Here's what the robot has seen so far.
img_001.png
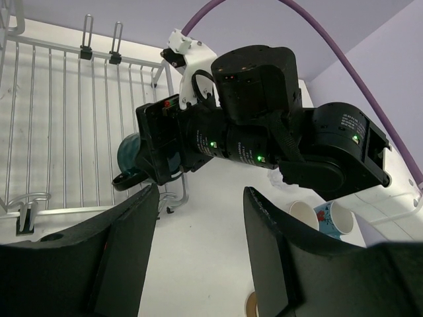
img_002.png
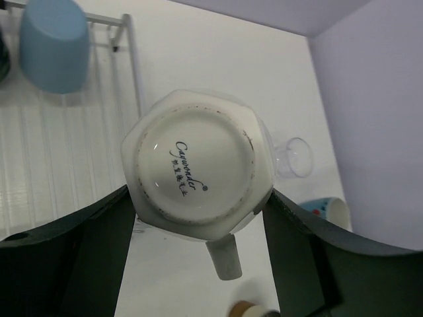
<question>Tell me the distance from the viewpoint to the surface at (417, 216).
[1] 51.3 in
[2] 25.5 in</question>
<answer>[2]</answer>
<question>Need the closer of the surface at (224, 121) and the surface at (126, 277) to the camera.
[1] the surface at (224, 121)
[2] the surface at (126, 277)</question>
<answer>[1]</answer>
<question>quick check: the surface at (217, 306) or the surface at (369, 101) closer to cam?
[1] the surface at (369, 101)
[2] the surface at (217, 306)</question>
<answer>[2]</answer>
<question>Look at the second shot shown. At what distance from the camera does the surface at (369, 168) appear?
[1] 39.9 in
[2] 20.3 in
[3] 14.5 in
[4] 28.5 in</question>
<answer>[4]</answer>
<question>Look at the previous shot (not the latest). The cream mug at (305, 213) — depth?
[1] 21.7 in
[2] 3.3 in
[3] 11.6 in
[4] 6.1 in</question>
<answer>[1]</answer>
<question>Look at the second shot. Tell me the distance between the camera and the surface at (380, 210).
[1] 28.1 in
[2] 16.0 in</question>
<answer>[1]</answer>
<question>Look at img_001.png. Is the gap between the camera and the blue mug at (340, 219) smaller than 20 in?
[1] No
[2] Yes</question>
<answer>[1]</answer>
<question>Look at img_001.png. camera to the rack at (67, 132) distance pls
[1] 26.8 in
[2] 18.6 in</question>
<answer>[2]</answer>
